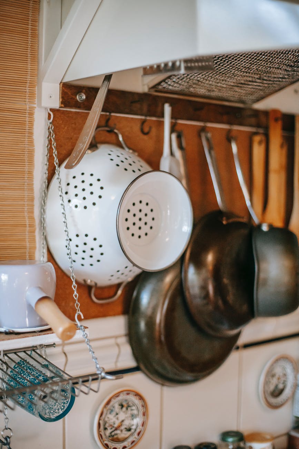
Find the real distance, not the image one, between the cast iron skillet located at (220, 266) and the surface at (265, 174).

29.7 centimetres

What's the z-distance of the surface at (248, 235) from the camera?

121.0 centimetres

Tell me the distance from the viewpoint to the cast iron skillet located at (220, 266).

115.5 centimetres

whats closer to the camera the wooden spatula located at (276, 173) or the metal chain located at (68, 246)

the metal chain

I'd like to know which is nearer the camera: the surface at (218, 7) or the surface at (265, 174).

the surface at (218, 7)

So how far away from us is the surface at (26, 27) in this picture?

102.7 centimetres

